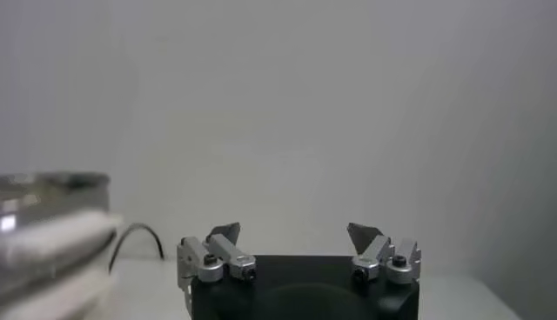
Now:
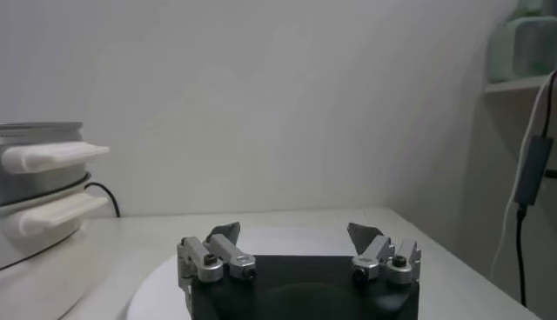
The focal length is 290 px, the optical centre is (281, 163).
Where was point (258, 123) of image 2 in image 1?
[329, 208]
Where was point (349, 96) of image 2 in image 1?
[456, 182]
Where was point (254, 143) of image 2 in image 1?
[322, 231]
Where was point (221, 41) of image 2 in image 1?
[291, 109]
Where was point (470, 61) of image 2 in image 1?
out of view
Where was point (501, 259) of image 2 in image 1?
out of view
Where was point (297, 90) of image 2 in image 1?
[382, 170]
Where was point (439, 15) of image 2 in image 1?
out of view
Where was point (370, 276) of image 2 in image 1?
on the gripper
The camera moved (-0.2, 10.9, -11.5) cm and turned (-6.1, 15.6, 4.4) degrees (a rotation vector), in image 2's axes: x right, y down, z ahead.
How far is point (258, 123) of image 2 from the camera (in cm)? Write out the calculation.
In image 1: (329, 208)
Lens distortion: small
With the camera's turn undone = (329, 208) rotated by (6.1, -15.6, -4.4) degrees = (251, 176)
Disparity in y = 176 - 123 = 53 px
Pixels from centre = 176 - 163 = 13 px
Depth = (focal length * move down - pixels from centre * move ahead) / disparity = (290 * 10.9 - 13 * (-11.5)) / 53 = (3161 - (-149.5)) / 53 = 3310.5 / 53 = 62.5 cm
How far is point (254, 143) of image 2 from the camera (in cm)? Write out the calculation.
In image 1: (322, 231)
Lens distortion: small
With the camera's turn undone = (322, 231) rotated by (6.1, -15.6, -4.4) degrees = (246, 199)
Disparity in y = 199 - 143 = 56 px
Pixels from centre = 199 - 163 = 36 px
Depth = (focal length * move down - pixels from centre * move ahead) / disparity = (290 * 10.9 - 36 * (-11.5)) / 56 = (3161 - (-414)) / 56 = 3575 / 56 = 63.8 cm
